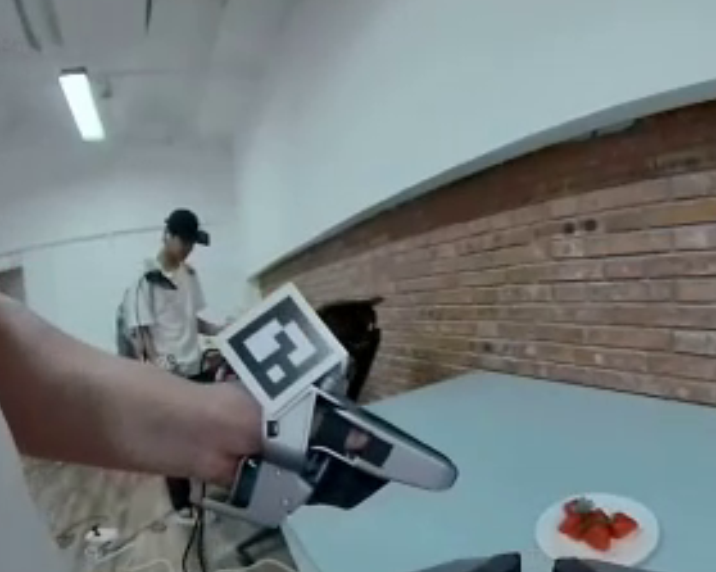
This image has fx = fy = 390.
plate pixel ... column 568, row 542
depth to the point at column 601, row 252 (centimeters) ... 80.6
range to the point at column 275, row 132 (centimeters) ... 277.1
